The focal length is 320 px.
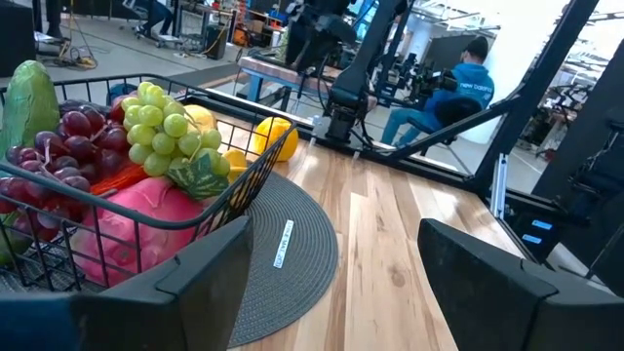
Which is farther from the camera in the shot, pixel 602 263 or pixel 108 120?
pixel 602 263

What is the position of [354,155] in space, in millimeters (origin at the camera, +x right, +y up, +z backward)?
(96, 54, -755)

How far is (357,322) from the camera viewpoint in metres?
0.32

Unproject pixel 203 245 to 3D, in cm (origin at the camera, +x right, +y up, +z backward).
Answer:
(-2.8, -1.7, -8.0)

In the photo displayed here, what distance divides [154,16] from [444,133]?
4645 millimetres

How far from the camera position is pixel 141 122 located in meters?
0.26

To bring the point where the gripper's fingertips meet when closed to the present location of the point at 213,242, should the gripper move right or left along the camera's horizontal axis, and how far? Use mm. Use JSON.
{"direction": "left", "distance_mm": 37}

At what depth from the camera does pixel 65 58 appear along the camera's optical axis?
3.10 metres

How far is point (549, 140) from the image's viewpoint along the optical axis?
4307 mm

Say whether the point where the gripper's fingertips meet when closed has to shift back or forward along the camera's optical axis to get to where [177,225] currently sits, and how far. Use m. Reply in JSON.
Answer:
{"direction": "forward", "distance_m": 0.067}

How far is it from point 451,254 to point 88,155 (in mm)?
284

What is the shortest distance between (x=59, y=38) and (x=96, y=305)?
4.29 meters

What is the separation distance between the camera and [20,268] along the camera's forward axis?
250 mm

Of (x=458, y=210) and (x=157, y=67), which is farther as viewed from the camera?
(x=157, y=67)

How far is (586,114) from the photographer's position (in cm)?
210.5

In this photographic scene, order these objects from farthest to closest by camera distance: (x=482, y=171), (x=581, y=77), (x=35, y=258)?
(x=581, y=77) → (x=482, y=171) → (x=35, y=258)

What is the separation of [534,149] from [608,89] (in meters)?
2.74

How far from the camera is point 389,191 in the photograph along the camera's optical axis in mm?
632

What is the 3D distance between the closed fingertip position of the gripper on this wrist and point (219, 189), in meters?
0.20

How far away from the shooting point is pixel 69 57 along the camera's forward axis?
3146 millimetres

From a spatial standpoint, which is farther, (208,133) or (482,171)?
(482,171)

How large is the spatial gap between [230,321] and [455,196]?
713 millimetres

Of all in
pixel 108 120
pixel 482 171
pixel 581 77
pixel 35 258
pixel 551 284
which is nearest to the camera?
pixel 551 284

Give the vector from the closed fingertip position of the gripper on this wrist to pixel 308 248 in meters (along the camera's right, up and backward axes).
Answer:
(-0.017, -0.069, -0.289)

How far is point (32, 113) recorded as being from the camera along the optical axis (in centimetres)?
25.4

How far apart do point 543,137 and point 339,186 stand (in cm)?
489.7

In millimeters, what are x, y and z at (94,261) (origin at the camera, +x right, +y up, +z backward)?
(-148, -56, -210)
